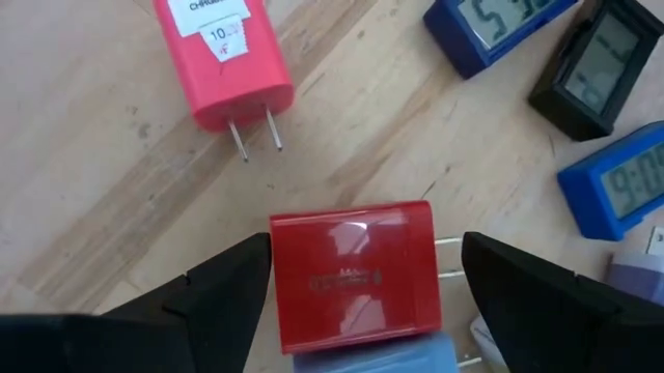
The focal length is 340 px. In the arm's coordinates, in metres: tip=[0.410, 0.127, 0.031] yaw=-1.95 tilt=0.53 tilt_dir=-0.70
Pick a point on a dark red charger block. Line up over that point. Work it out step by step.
Dark red charger block: pixel (353, 271)
Where the gripper would land: (365, 245)
Offset right in the image ≈ -0.008 m
Offset up in the image ≈ -0.006 m
Image right, in the arm's axes = (cos(yaw), sin(yaw)) = (cos(-1.95), sin(-1.95)) = (-0.370, -0.929)
Image up, in the arm's axes = (-sin(yaw), cos(yaw)) = (0.929, -0.370)
Move = offset right · image right + offset up · image up = -0.008 · (-0.370, -0.929) + (-0.006) · (0.929, -0.370) = (-0.003, 0.010) m
Target = tip + move = (0.410, 0.127) + (-0.003, 0.010) = (0.407, 0.137) m
Distance to move = √((-0.003)² + 0.010²) = 0.010 m
Already lined up (within 0.02 m)? 0.010 < 0.02, so yes
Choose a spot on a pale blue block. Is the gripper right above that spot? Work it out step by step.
Pale blue block: pixel (374, 356)
Where the gripper would land: (365, 245)
Offset right in the image ≈ 0.001 m
Offset up in the image ≈ -0.033 m
Image right, in the arm's axes = (cos(yaw), sin(yaw)) = (cos(-1.95), sin(-1.95)) = (-0.370, -0.929)
Image up, in the arm's axes = (-sin(yaw), cos(yaw)) = (0.929, -0.370)
Move = offset right · image right + offset up · image up = 0.001 · (-0.370, -0.929) + (-0.033) · (0.929, -0.370) = (-0.031, 0.011) m
Target = tip + move = (0.410, 0.127) + (-0.031, 0.011) = (0.379, 0.138) m
Distance to move = √((-0.031)² + 0.011²) = 0.033 m
Lined up (within 0.02 m)? 0.033 ≥ 0.02, so no
